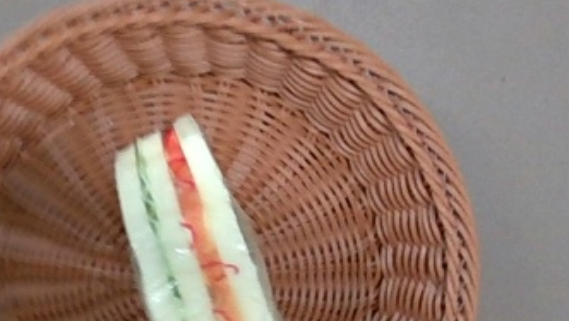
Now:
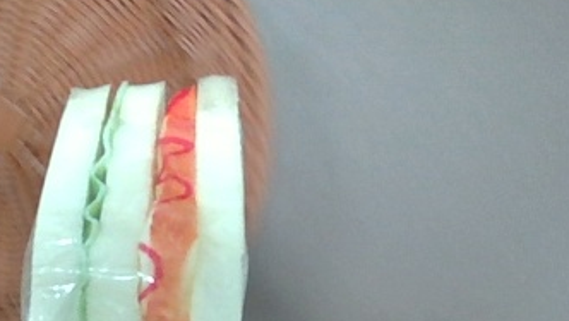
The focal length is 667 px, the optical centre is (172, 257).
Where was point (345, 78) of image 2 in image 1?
[509, 140]
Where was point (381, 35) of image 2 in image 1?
[538, 89]
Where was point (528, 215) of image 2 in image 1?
out of view
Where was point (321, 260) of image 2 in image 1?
out of view
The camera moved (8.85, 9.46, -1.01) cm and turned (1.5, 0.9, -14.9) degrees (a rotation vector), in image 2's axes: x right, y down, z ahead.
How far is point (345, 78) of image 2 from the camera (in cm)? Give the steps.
In image 1: (509, 140)
Lens distortion: small
With the camera's turn undone = (509, 140) rotated by (-1.5, -0.9, 14.9) degrees = (511, 247)
Shift in y = 247 − 78 = 169 px
Pixels from centre = 247 − 257 = -10 px
Depth = (focal length × move down − pixels from centre × move ahead) / shift = (667 × 9.46 − (-10) × (-1.01)) / 169 = (6309.82 − 10.1) / 169 = 6299.72 / 169 = 37.3 cm
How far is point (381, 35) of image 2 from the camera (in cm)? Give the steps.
In image 1: (538, 89)
Lens distortion: small
With the camera's turn undone = (538, 89) rotated by (-1.5, -0.9, 14.9) degrees = (551, 205)
Shift in x = 551 − 381 = 170 px
Pixels from centre = 551 − 172 = 379 px
Depth = (focal length × move right − pixels from centre × move ahead) / shift = (667 × 8.85 − 379 × (-1.01)) / 170 = (5902.95 − (-382.79)) / 170 = 6285.74 / 170 = 37.0 cm
